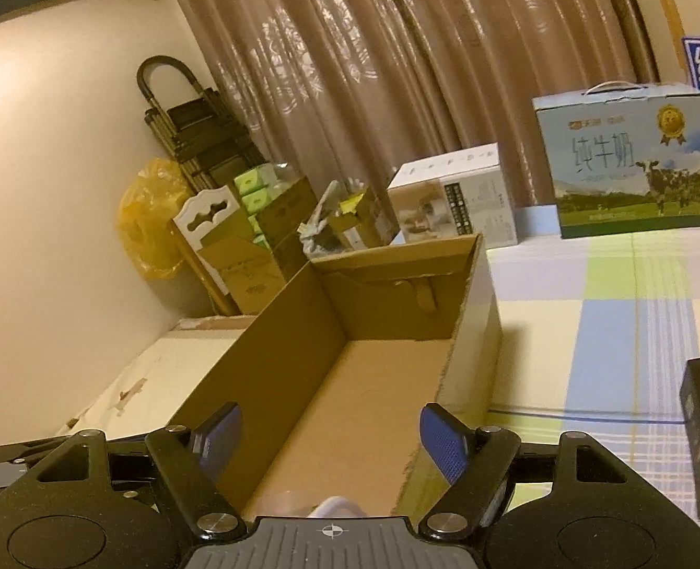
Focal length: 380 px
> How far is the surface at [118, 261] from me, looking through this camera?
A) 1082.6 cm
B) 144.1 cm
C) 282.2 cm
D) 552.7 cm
B
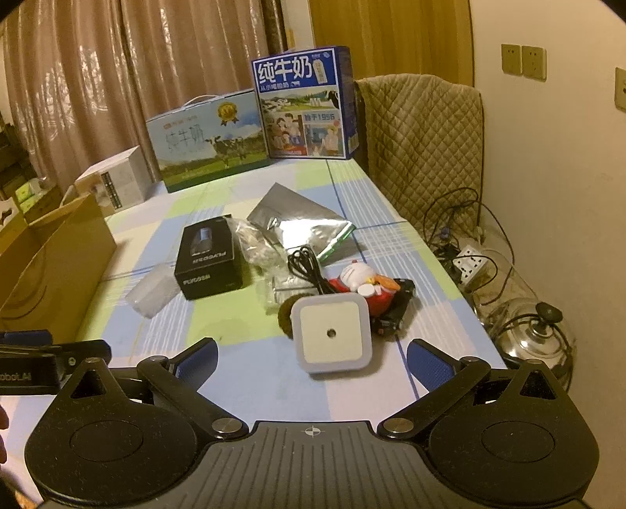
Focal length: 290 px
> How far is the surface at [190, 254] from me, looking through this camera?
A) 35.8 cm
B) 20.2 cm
A
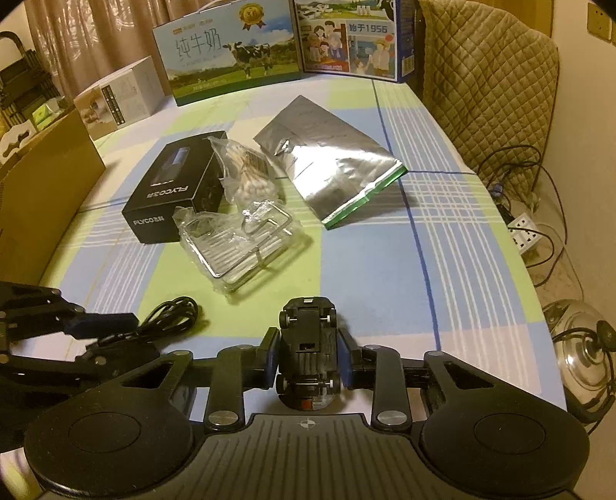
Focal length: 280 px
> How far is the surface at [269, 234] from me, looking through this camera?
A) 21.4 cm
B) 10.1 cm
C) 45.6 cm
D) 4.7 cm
A
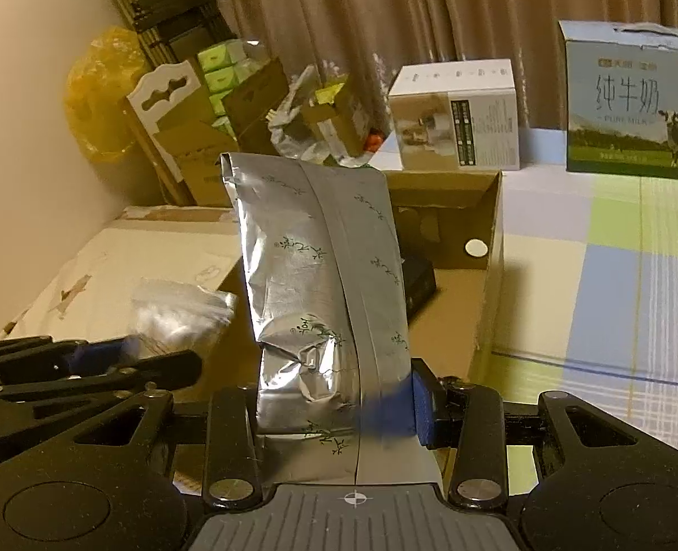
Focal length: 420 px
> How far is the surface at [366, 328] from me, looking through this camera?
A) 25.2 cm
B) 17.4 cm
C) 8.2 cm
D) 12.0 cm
D
